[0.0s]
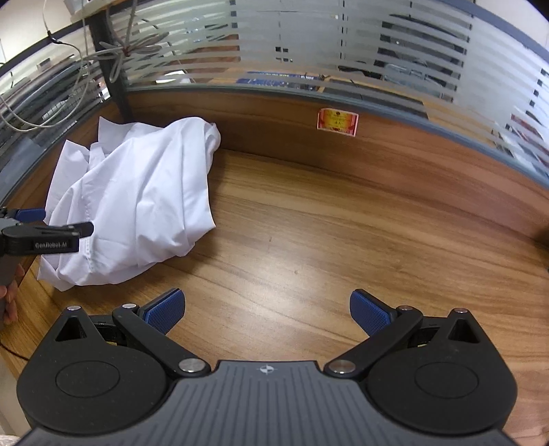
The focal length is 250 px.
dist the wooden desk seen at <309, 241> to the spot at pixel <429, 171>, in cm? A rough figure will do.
Straight-line distance, the wooden desk seen at <309, 241> to the spot at pixel <429, 171>: 24 cm.
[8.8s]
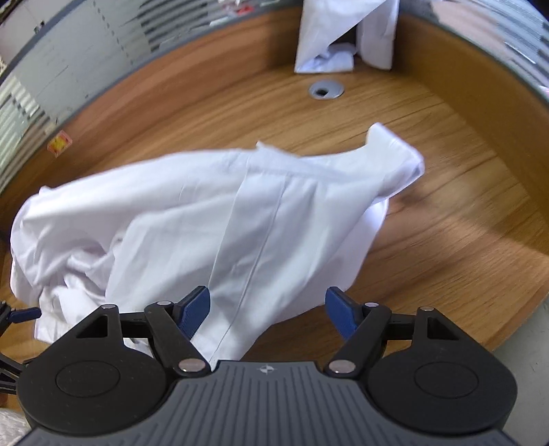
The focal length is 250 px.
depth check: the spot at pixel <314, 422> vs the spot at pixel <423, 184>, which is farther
Comparing the spot at pixel <314, 422> with the spot at pixel <423, 184>, the object at greater depth is the spot at pixel <423, 184>.
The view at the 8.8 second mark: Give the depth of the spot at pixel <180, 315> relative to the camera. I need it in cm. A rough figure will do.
Measured from the camera, the spot at pixel <180, 315> is 9 cm away.
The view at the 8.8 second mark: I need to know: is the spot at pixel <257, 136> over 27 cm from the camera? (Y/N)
Y
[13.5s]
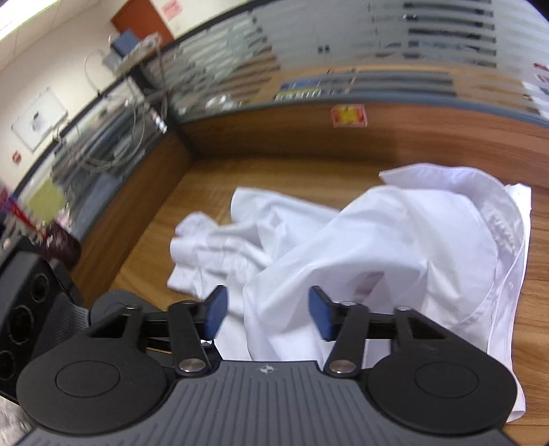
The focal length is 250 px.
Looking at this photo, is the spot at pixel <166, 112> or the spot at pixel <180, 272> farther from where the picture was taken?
Of the pair the spot at pixel <166, 112> and the spot at pixel <180, 272>, the one farther out is the spot at pixel <166, 112>.
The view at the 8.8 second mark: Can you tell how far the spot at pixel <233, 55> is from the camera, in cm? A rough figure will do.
Measured from the camera, the spot at pixel <233, 55> is 41 cm away.
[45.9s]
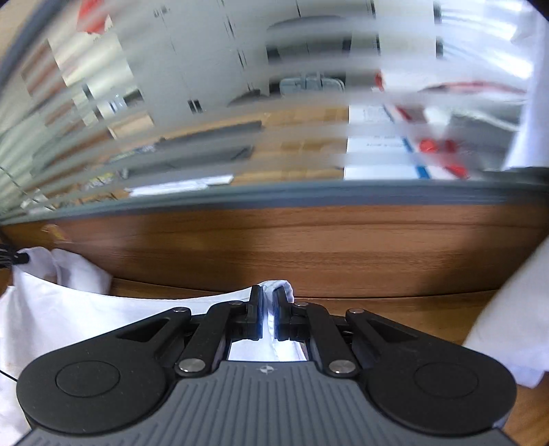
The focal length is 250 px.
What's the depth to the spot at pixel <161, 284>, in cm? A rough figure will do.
In camera coordinates, the spot at pixel <161, 284> has a depth of 34 cm.
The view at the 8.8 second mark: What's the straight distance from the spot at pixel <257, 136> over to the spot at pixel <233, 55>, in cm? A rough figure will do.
Straight-line distance, the spot at pixel <257, 136> to the spot at pixel <233, 55>: 19 cm.
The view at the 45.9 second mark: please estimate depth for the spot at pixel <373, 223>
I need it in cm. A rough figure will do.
From the lens, the spot at pixel <373, 223> is about 17 cm away.
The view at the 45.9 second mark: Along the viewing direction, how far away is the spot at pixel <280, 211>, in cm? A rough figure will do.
By my estimate, the spot at pixel <280, 211> is 18 cm from the camera.
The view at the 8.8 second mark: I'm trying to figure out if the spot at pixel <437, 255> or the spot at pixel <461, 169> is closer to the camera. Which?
Between the spot at pixel <437, 255> and the spot at pixel <461, 169>, the one that comes first in depth is the spot at pixel <437, 255>.
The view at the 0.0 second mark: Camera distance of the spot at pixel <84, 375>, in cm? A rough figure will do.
Looking through the camera, the spot at pixel <84, 375> is about 4 cm away.
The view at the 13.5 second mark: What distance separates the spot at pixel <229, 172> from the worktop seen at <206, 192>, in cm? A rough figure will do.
The segment joining the spot at pixel <229, 172> and the worktop seen at <206, 192> has a length of 8 cm.
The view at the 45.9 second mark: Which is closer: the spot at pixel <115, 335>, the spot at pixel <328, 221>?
The nearer to the camera, of the spot at pixel <115, 335> and the spot at pixel <328, 221>, is the spot at pixel <115, 335>.
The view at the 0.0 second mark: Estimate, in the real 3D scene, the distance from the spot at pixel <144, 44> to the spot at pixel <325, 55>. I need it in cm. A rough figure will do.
The distance from the spot at pixel <144, 44> to the spot at pixel <325, 55> is 30 cm.
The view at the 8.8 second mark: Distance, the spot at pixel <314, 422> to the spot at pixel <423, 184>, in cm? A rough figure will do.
Measured point to point, the spot at pixel <314, 422> and the spot at pixel <423, 184> are 32 cm apart.
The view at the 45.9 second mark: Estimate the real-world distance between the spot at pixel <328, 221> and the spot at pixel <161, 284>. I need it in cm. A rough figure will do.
The real-world distance between the spot at pixel <328, 221> and the spot at pixel <161, 284> is approximately 27 cm.
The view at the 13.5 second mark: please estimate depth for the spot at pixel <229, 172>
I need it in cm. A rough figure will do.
Along the camera's viewing axis, the spot at pixel <229, 172> is 64 cm out.
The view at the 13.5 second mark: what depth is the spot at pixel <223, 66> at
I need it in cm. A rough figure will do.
Seen from the camera, the spot at pixel <223, 66> lies at a depth of 43 cm.
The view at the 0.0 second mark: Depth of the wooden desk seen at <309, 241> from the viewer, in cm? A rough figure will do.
The estimated depth of the wooden desk seen at <309, 241> from the camera is 37 cm.
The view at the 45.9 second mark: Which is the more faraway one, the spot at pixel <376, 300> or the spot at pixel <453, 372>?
As for the spot at pixel <376, 300> and the spot at pixel <453, 372>, the farther away is the spot at pixel <376, 300>.
